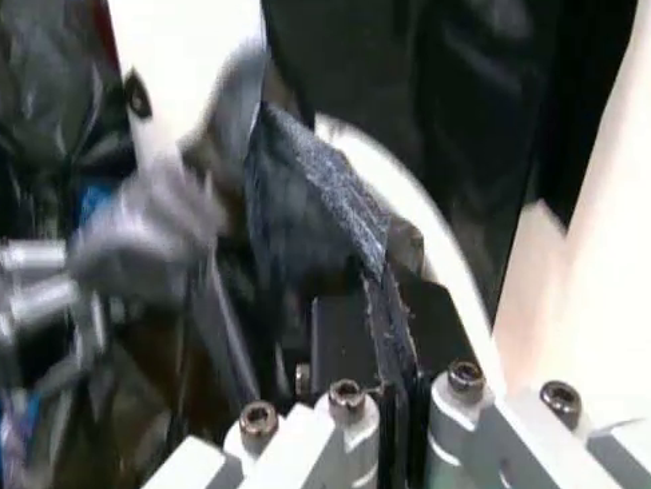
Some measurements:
In this picture, how far from the camera is the spot at (380, 123)?
43.5 cm
How far from the camera would you say the spot at (326, 82) is?
41.3 cm
please estimate depth for the spot at (447, 138)
40.3 cm
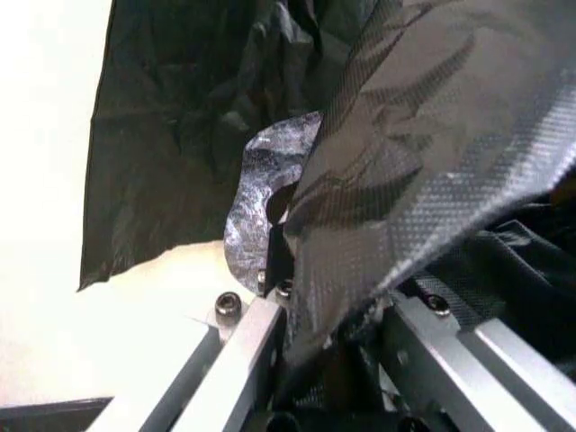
In this picture, how far from the camera is the spot at (450, 388)?
6.3 cm
How far from the camera would you say the spot at (39, 411) is?
40.5 cm
please estimate depth for the spot at (34, 118)
25.6 cm
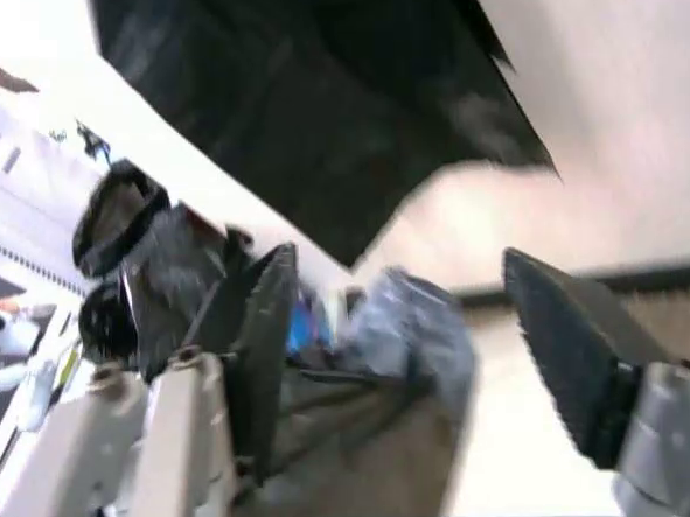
In this picture, how far from the camera is the spot at (682, 304)?
50.6 cm
How far from the camera would you say the spot at (21, 191) is?
110.7 cm
please estimate depth for the spot at (29, 208)
112.0 cm
